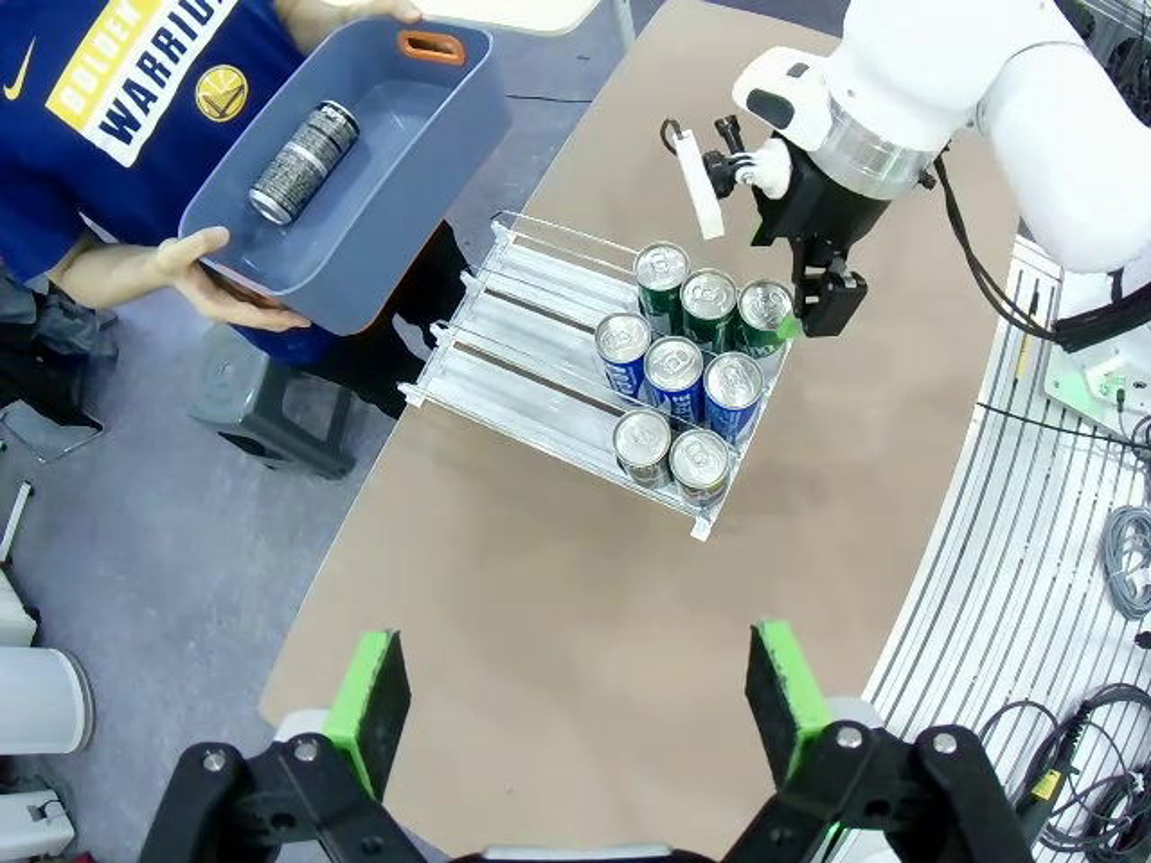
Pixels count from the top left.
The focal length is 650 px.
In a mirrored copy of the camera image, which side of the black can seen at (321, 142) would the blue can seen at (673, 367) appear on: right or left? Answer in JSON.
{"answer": "left"}
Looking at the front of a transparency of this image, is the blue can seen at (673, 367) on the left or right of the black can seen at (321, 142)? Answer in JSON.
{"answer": "right"}
